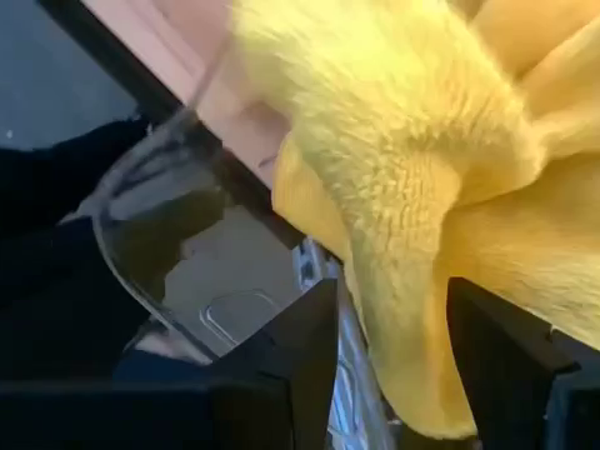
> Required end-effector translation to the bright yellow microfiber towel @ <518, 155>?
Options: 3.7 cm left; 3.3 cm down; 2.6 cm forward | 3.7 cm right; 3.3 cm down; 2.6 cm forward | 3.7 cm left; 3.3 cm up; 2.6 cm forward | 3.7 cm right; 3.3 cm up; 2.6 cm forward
3.7 cm right; 3.3 cm up; 2.6 cm forward
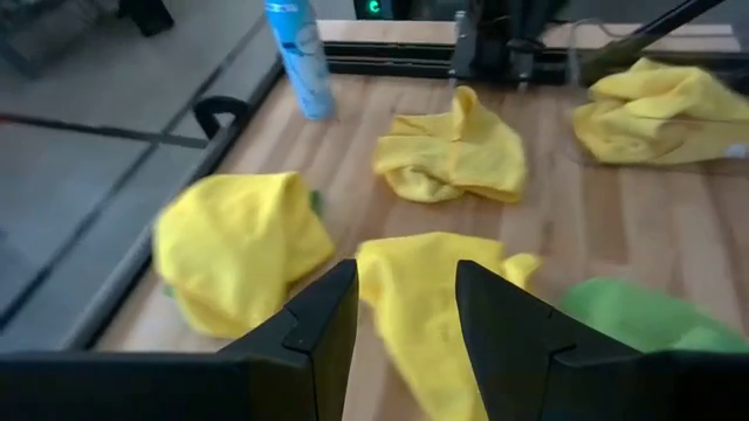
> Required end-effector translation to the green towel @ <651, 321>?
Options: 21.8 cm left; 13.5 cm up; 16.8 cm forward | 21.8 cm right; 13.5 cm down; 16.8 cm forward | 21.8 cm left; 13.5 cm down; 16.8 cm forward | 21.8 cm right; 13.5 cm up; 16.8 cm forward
21.8 cm right; 13.5 cm down; 16.8 cm forward
